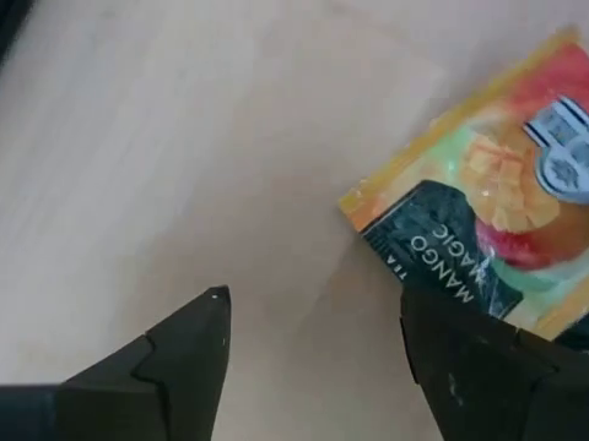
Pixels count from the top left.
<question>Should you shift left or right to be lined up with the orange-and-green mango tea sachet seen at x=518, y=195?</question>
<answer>Right.</answer>
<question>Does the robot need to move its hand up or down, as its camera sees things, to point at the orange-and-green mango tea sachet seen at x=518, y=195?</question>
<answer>Up.</answer>
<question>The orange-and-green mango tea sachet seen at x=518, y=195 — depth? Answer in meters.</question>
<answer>Approx. 0.100 meters.</answer>
